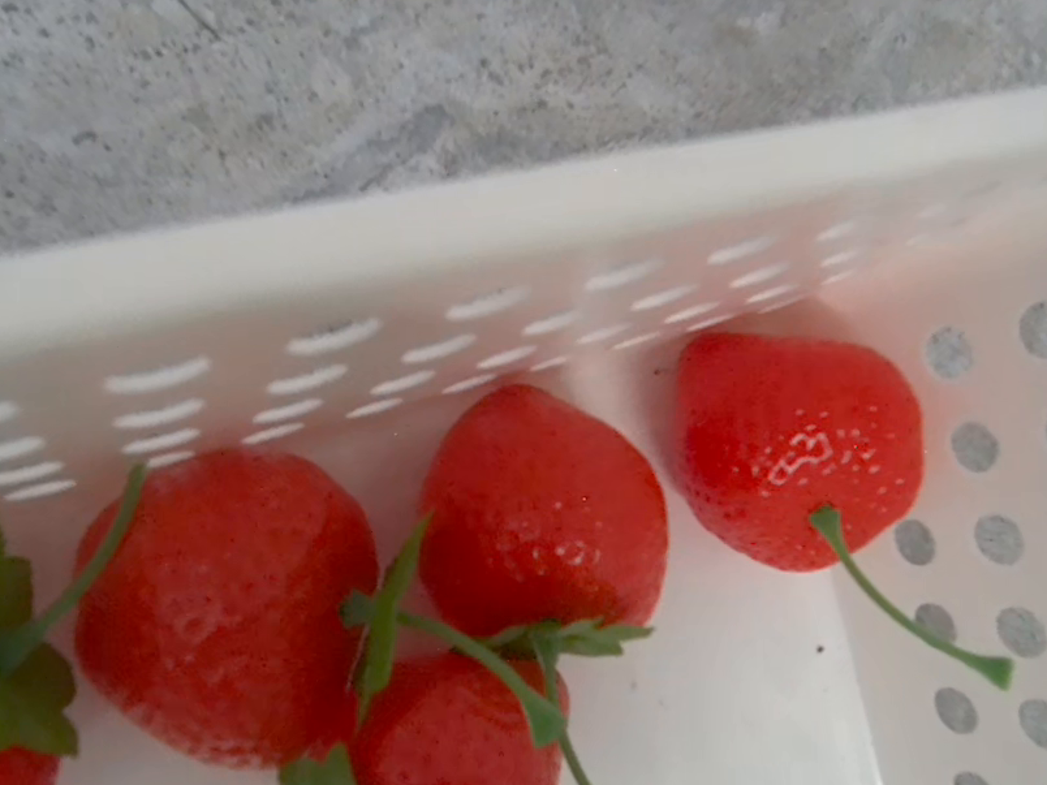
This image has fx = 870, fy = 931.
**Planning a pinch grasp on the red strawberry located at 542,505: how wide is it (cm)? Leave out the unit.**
3.5

